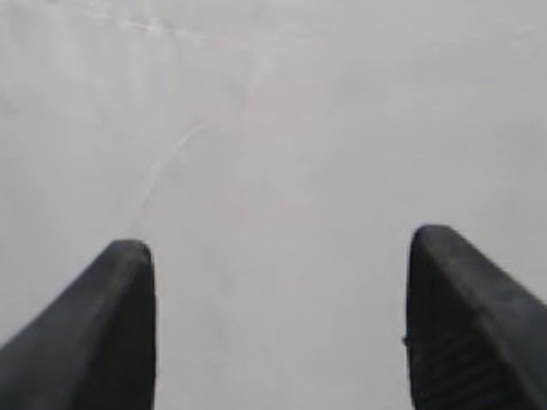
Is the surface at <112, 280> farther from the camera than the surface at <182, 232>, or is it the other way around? The surface at <182, 232>.
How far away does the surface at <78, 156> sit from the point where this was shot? 870 mm.
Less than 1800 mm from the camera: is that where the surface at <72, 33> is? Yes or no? Yes.
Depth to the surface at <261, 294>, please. 822 mm.
